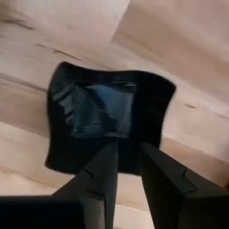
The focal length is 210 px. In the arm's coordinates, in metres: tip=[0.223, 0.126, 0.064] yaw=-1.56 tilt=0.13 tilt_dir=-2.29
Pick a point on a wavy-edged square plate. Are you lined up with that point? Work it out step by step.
Wavy-edged square plate: pixel (107, 114)
Where the gripper would land: (116, 99)
Gap right in the picture ≈ -0.008 m
Gap up in the picture ≈ -0.013 m
Picture right, in the arm's axes = (cos(yaw), sin(yaw)) = (cos(-1.56), sin(-1.56)) = (0.011, -1.000)
Picture up, in the arm's axes = (-sin(yaw), cos(yaw)) = (1.000, 0.011)
Move = gap right × picture right + gap up × picture up = -0.008 × (0.011, -1.000) + (-0.013) × (1.000, 0.011) = (-0.013, 0.008) m
Target = tip + move = (0.223, 0.126) + (-0.013, 0.008) = (0.210, 0.134) m
Length of the move = √((-0.013)² + 0.008²) = 0.015 m
Lined up (within 0.02 m)? 0.015 < 0.02, so yes
